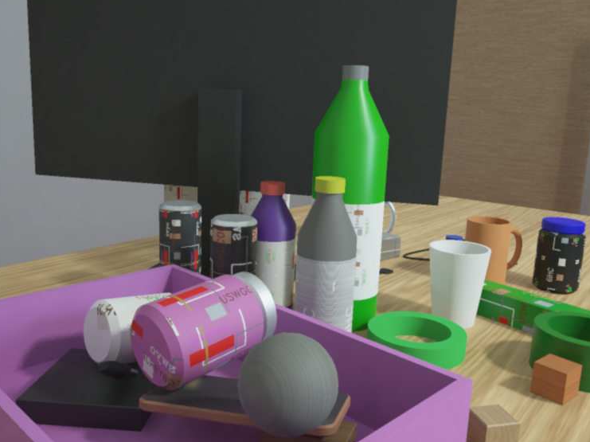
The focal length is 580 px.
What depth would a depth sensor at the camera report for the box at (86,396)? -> 18.7 inches
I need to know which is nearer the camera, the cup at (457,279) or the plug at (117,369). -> the plug
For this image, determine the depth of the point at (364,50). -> 30.2 inches
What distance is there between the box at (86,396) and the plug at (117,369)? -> 1.2 inches
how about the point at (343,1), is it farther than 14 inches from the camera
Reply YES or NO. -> YES
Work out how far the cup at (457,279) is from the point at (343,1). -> 15.3 inches
